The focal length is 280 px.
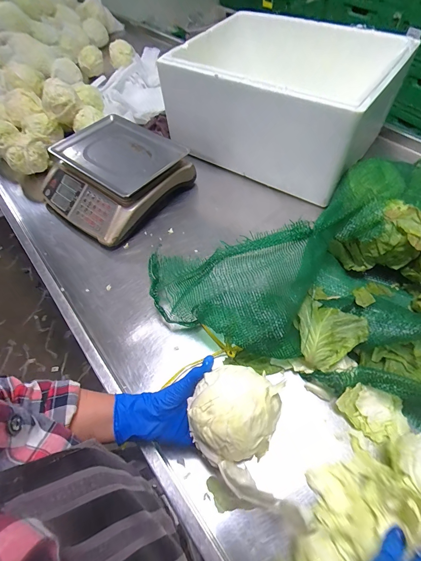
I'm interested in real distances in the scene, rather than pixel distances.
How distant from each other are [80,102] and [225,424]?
3.228 ft

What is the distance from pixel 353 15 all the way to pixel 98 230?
7.498ft

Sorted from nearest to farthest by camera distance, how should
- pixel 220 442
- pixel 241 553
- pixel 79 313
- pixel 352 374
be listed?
pixel 220 442 < pixel 241 553 < pixel 352 374 < pixel 79 313

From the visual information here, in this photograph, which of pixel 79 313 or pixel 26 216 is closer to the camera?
pixel 79 313

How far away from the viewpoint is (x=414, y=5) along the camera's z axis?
1.533 m

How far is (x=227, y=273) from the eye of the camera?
0.544m

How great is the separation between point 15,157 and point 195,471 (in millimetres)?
902

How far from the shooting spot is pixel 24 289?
5.052 feet

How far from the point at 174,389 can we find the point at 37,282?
149.3 cm

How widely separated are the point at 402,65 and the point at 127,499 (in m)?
0.973

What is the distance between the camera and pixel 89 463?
24.3 cm

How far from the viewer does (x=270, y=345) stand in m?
0.501

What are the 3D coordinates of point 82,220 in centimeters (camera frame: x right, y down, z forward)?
(-33.9, -15.8, 74.8)

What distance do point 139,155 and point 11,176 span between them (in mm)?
437

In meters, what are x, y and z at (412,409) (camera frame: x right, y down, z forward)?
(0.342, 0.218, 0.479)

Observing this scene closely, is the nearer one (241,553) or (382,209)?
(241,553)

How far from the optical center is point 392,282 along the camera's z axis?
63.2 centimetres

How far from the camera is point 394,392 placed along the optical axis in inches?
18.11

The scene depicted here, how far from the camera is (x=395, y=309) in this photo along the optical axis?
0.521 m

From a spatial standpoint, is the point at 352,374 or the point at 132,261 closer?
the point at 352,374

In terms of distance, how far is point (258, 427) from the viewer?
327 mm

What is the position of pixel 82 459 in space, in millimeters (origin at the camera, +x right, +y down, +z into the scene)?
(-109, 152, 240)

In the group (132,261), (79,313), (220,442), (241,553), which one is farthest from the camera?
(132,261)
